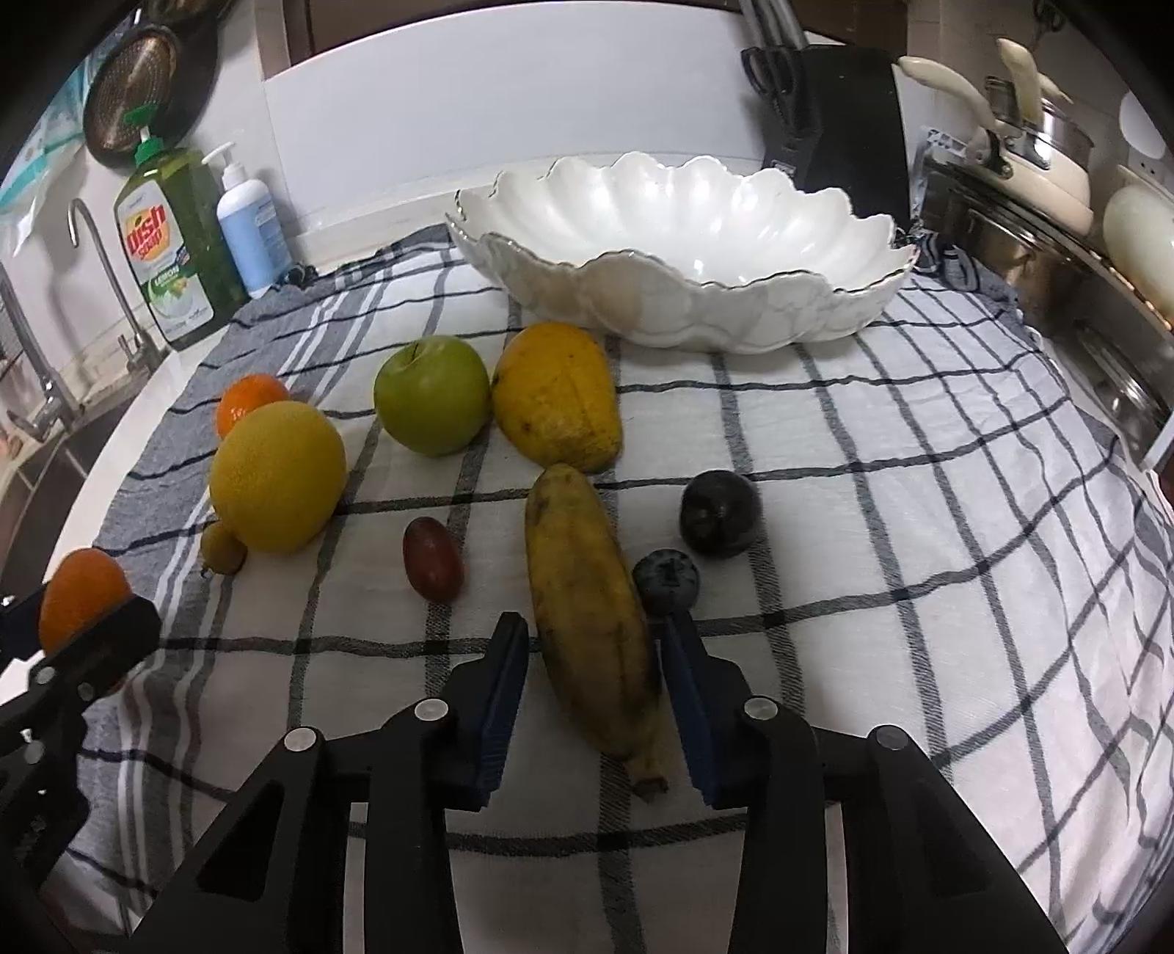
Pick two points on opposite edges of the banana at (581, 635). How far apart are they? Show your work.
Actual span ≈ 2.8 cm
Opposite edges: (541, 647), (644, 618)
Span in the image = sqrt((644 - 541)^2 + (647 - 618)^2) = 107 px
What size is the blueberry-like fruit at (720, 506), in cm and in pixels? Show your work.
Actual span ≈ 2.8 cm
Opposite edges: (720, 470), (720, 557)
Span in the image = 557 - 470 = 87 px
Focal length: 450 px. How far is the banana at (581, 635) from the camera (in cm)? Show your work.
Depth = focal length * actual span / span in the image = 450 * 2.8 / 107 = 11.8 cm
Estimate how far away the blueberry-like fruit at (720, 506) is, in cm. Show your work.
Depth = focal length * actual span / span in the image = 450 * 2.8 / 87 = 14.5 cm
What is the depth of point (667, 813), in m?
0.100
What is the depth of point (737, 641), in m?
0.130
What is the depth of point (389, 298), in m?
0.292
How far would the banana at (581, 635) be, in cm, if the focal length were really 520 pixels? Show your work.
Depth = focal length * actual span / span in the image = 520 * 2.8 / 107 = 13.6 cm
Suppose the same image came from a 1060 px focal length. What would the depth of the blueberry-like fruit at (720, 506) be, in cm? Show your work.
Depth = focal length * actual span / span in the image = 1060 * 2.8 / 87 = 34.1 cm
